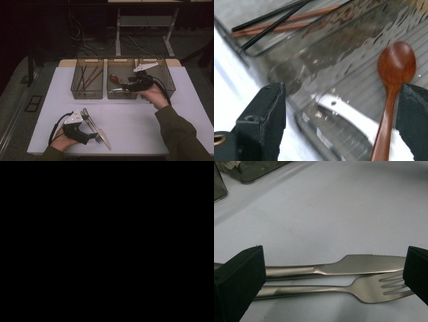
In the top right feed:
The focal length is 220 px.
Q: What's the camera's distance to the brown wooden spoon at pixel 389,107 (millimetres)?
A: 212 mm
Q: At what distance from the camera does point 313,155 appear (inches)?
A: 8.4 in
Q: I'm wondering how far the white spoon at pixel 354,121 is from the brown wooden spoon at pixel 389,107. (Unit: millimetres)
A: 36 mm
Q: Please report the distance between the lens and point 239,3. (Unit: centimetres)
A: 31.6 cm
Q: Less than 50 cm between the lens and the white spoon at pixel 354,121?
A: yep
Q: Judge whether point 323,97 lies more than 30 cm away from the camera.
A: nope
